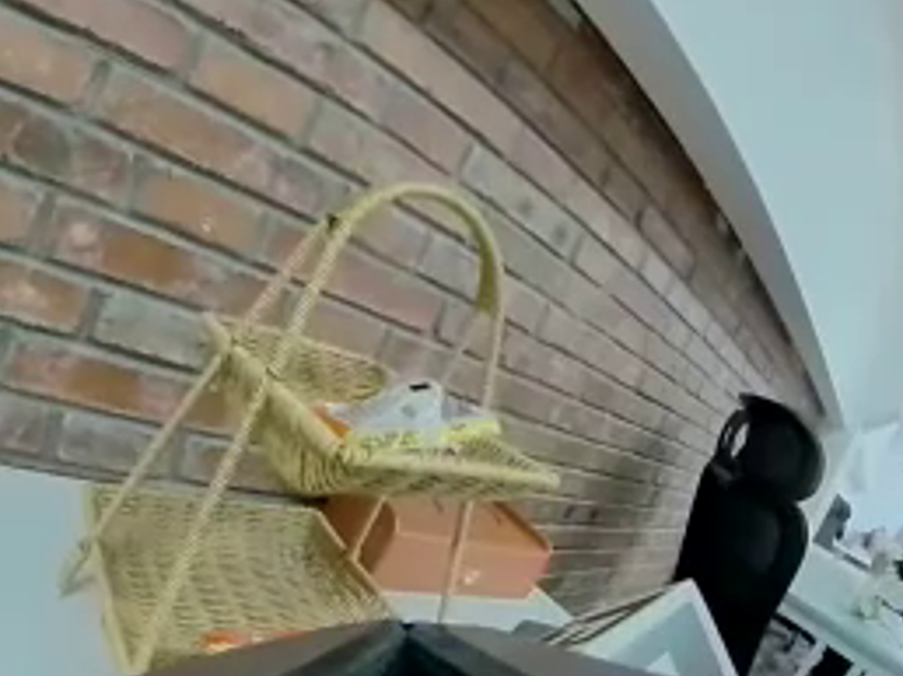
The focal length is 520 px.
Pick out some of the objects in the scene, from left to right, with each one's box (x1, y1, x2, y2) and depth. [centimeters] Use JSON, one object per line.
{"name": "yellow wicker basket", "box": [94, 494, 388, 672], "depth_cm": 43.4}
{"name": "yellow wicker basket", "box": [206, 186, 560, 501], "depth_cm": 39.4}
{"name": "orange box", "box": [326, 497, 550, 599], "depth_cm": 51.3}

